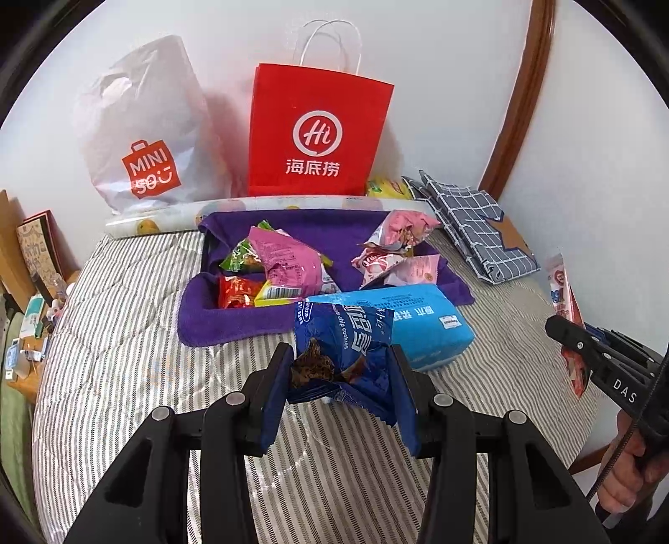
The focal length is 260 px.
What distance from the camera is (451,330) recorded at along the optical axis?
233 millimetres

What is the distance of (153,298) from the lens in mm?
259

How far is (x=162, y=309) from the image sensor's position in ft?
0.825

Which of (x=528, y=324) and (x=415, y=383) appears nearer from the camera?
(x=415, y=383)

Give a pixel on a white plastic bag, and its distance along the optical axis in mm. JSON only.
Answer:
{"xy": [146, 126], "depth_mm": 234}

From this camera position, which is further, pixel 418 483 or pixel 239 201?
pixel 239 201

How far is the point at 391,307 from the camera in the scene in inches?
9.38

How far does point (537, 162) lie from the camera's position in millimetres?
502

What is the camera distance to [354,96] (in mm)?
342

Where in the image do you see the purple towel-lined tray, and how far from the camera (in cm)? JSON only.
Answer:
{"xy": [234, 322], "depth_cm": 22.9}

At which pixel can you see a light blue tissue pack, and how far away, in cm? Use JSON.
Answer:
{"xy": [422, 318], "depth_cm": 23.5}

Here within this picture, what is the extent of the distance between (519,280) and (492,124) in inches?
18.40

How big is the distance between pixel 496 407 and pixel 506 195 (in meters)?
0.672

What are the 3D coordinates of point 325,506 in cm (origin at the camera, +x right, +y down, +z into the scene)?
(-1.1, 17.0, 14.4)

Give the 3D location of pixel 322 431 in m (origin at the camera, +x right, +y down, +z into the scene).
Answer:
(-0.015, 0.124, 0.194)

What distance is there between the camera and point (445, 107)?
48.8 centimetres

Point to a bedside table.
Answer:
[29,385]

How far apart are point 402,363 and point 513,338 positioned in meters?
0.338

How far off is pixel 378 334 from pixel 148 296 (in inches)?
11.58

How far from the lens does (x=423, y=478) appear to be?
170 millimetres

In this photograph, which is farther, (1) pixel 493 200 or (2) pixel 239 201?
(1) pixel 493 200

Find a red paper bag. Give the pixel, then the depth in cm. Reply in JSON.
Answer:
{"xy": [318, 134], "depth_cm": 38.2}
